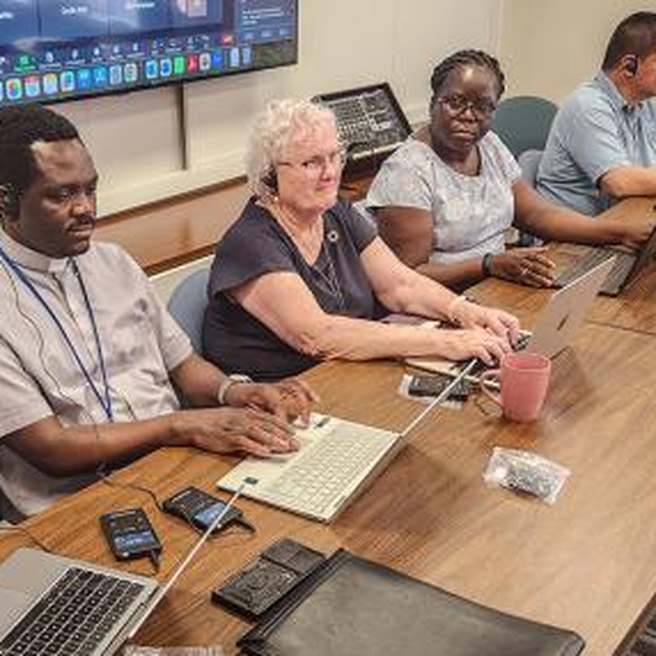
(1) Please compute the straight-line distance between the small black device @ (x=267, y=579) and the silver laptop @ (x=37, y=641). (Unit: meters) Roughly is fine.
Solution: 0.3
